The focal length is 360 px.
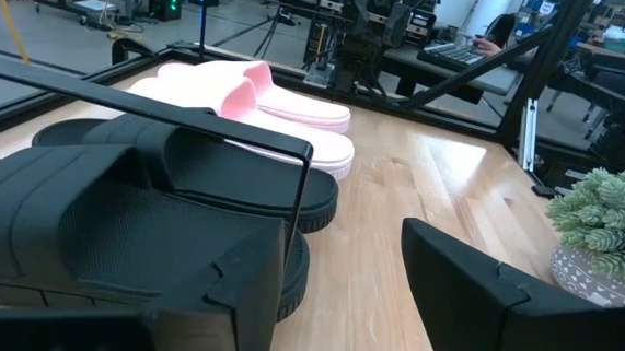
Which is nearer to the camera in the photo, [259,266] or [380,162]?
[259,266]

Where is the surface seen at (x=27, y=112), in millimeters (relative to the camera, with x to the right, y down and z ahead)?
(-331, -74, 410)

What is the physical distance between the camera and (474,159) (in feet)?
2.060

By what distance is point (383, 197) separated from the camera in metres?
0.449

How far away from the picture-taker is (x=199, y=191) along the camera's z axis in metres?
0.254

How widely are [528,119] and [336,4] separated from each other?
0.424 meters

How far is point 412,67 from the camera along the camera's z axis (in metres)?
0.987

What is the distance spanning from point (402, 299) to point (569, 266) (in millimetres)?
181

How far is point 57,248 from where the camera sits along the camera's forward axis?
167 mm

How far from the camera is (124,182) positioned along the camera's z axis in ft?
0.810

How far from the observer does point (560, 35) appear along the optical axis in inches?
24.81

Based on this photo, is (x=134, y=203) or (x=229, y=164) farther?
(x=229, y=164)

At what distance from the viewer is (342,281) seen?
309mm

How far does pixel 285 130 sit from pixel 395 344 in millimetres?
229

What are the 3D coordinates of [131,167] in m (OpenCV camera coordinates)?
(-0.124, -0.005, 0.242)

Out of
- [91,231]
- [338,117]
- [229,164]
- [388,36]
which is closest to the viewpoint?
[91,231]

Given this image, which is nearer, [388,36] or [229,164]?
[229,164]

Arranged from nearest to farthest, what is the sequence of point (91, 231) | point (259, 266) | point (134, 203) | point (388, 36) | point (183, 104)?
1. point (259, 266)
2. point (91, 231)
3. point (134, 203)
4. point (183, 104)
5. point (388, 36)

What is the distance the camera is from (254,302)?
7.0 centimetres

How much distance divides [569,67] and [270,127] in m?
0.686

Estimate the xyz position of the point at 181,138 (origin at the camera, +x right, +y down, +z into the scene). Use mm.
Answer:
(-100, -28, 270)

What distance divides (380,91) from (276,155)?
19.34 inches

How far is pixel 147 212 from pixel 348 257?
0.620ft
